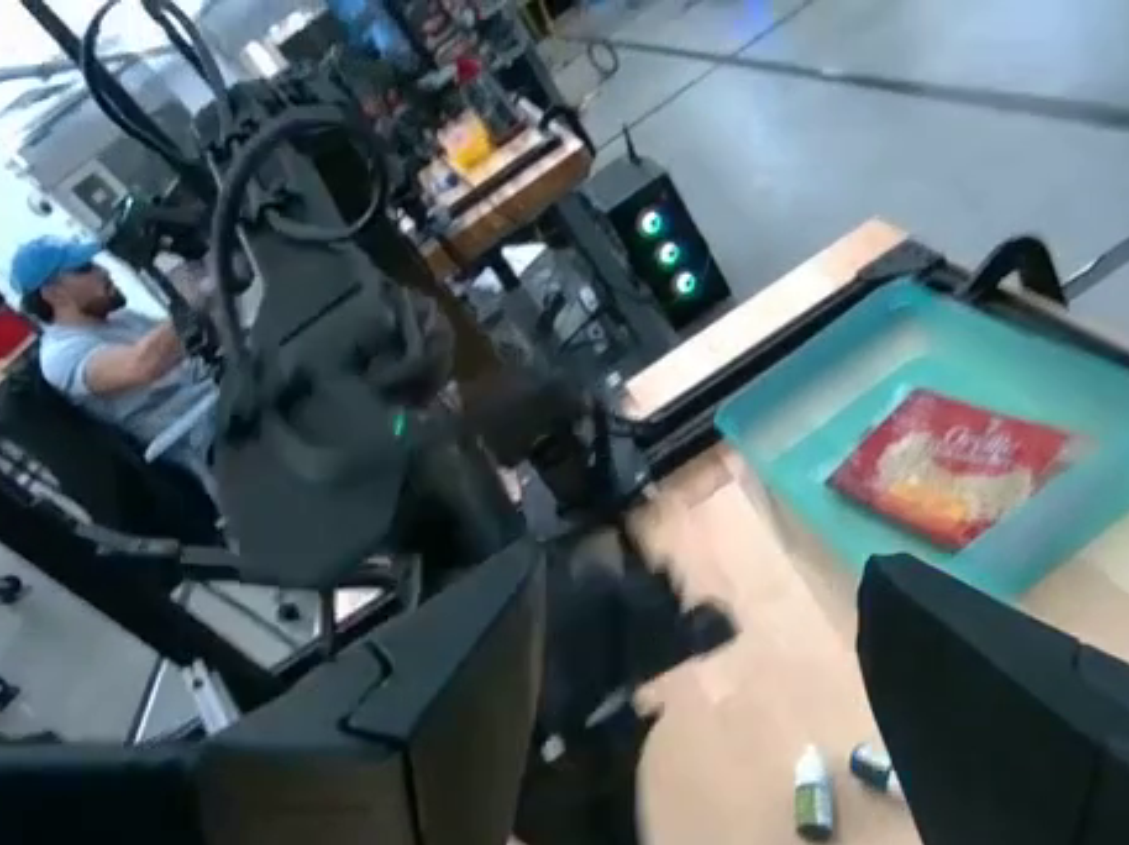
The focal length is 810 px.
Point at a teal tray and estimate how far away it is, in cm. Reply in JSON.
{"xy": [912, 342], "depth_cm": 64.8}
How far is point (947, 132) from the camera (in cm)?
275.6
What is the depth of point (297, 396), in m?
0.25
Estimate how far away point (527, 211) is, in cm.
183.5
